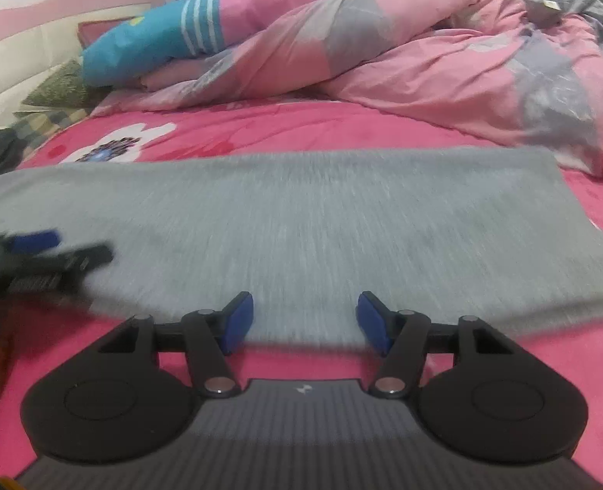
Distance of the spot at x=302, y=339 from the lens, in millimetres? 143
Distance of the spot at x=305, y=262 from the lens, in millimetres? 185
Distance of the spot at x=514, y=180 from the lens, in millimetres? 239
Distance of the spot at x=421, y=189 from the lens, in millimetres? 240
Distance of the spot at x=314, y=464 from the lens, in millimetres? 38
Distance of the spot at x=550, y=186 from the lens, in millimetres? 227
